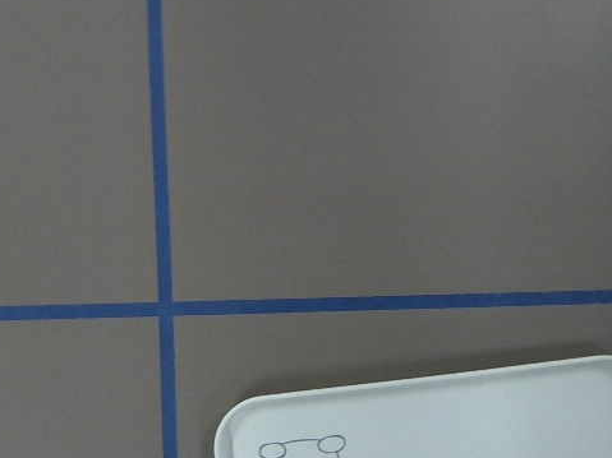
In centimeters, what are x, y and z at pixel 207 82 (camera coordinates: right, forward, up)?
(-6.9, 41.7, 10.3)

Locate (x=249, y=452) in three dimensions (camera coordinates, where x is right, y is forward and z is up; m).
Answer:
(-0.039, 0.403, -0.154)

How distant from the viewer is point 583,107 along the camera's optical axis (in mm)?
438

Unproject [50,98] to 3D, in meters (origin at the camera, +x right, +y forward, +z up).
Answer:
(-0.176, 0.407, 0.090)

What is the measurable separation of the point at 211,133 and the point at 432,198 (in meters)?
0.16

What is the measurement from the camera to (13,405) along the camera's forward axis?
39.4 cm

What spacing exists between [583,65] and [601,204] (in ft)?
0.33

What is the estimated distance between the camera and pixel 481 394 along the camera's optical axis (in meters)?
0.42

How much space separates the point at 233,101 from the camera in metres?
0.42

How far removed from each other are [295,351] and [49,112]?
0.778 ft

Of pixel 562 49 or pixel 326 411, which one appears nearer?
pixel 326 411

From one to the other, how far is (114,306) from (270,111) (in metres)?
0.17

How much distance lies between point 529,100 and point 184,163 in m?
0.25

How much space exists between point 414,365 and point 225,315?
0.451 ft

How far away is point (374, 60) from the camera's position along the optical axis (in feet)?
1.41

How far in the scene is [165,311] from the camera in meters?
0.41

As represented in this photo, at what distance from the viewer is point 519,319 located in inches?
16.77

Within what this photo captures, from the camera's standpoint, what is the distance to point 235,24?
422 millimetres

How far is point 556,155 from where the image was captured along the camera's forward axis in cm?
43.5

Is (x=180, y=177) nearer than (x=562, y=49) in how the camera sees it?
Yes
